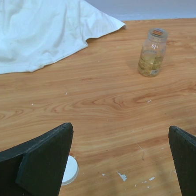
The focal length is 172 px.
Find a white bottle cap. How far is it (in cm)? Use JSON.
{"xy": [69, 169], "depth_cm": 23.5}
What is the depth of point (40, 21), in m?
0.41
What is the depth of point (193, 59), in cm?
46.1
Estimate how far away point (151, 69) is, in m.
0.38
